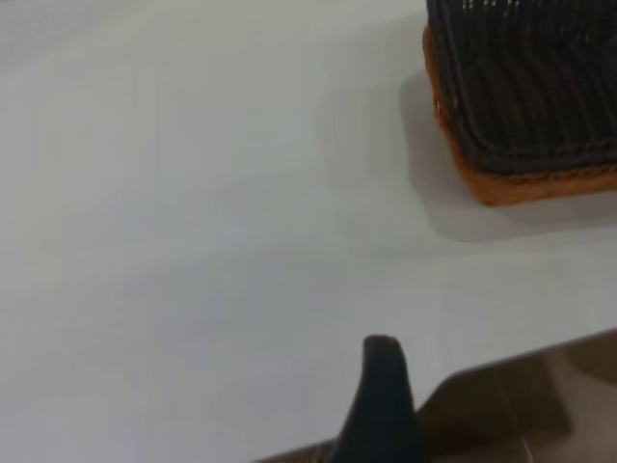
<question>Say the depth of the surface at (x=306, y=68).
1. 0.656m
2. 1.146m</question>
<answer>1.</answer>
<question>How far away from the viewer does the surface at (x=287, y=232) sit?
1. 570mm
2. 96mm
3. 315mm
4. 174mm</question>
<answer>1.</answer>
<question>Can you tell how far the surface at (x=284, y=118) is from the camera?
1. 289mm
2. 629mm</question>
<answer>2.</answer>
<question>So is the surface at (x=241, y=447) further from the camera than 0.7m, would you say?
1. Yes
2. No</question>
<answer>2.</answer>
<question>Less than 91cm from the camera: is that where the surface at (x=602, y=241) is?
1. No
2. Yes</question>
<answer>2.</answer>
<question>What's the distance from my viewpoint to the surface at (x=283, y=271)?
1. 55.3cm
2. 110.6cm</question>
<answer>1.</answer>
